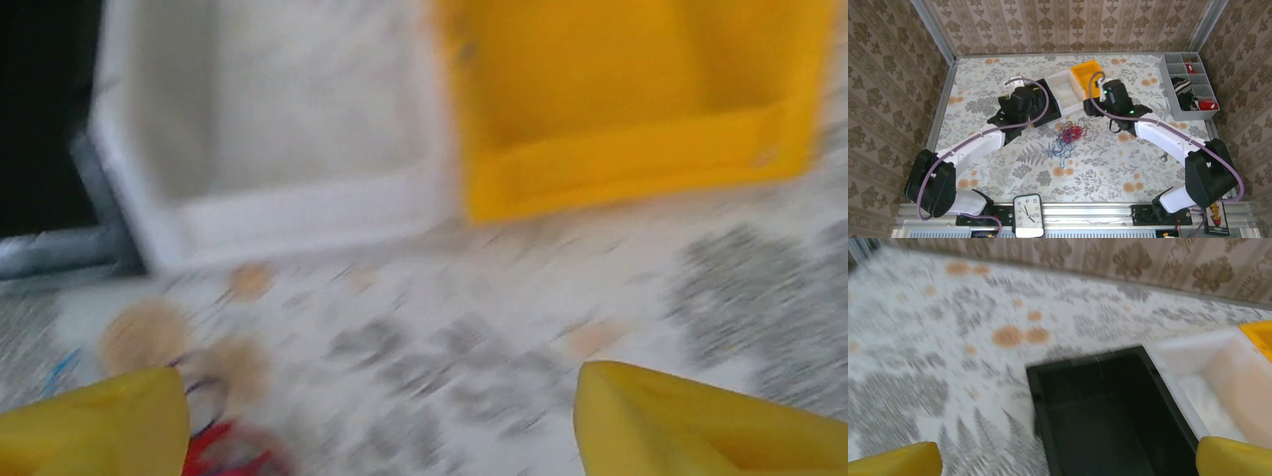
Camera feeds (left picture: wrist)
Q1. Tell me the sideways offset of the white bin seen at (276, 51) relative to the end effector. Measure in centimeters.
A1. 4.8 centimeters left

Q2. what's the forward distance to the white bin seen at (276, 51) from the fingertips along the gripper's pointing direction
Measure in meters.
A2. 0.229 meters

